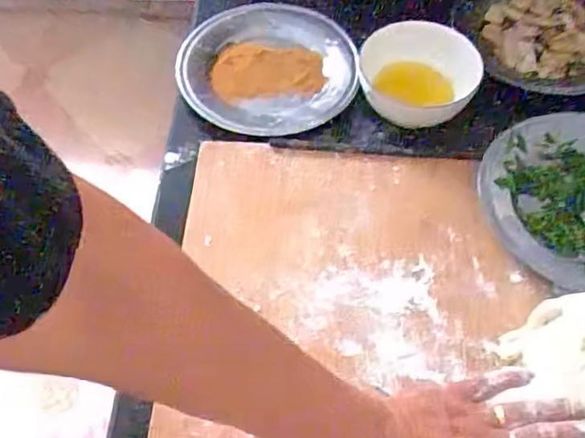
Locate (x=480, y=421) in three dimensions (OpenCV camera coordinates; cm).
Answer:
(13.1, 14.1, 42.1)

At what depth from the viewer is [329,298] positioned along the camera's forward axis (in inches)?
21.50

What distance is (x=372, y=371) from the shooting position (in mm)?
488

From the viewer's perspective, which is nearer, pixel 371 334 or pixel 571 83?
pixel 371 334

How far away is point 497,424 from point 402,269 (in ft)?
0.581

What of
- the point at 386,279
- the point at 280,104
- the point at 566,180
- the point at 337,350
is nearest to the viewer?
the point at 337,350

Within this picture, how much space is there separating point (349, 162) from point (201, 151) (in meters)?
0.155

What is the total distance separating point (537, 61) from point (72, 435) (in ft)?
2.405

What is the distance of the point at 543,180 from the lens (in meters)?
0.611

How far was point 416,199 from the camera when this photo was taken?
0.596 metres

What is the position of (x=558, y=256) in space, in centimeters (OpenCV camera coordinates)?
(24.3, 3.4, 55.4)

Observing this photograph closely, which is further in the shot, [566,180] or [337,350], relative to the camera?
[566,180]

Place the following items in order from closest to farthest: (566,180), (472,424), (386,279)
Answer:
(472,424) → (386,279) → (566,180)

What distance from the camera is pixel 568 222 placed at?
0.583 metres

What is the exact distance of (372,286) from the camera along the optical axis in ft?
1.817

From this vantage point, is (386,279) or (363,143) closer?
(386,279)

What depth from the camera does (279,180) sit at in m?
0.608

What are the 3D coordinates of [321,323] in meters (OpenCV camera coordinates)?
(0.025, 0.091, 0.528)

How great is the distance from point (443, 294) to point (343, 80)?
0.972 ft

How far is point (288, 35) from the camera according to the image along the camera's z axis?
753 mm

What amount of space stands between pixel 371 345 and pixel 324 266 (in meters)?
0.092

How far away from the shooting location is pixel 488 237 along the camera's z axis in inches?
22.37

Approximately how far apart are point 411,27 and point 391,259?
27.1 cm
